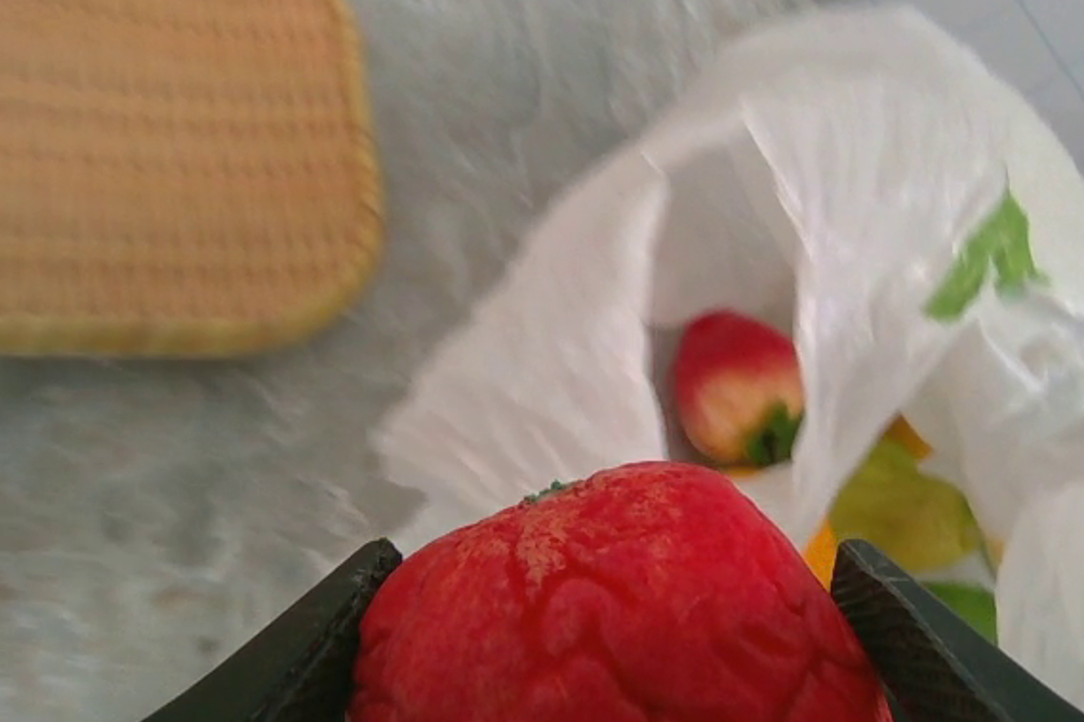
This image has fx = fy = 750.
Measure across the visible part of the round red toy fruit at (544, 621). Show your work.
Physical span ~ 4.8 cm
Edge pixels: (364, 621), (843, 621)
Span in pixels = 843 - 364 = 479 px
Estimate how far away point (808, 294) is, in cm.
17.4
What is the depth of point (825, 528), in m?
0.277
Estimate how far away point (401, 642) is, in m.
0.067
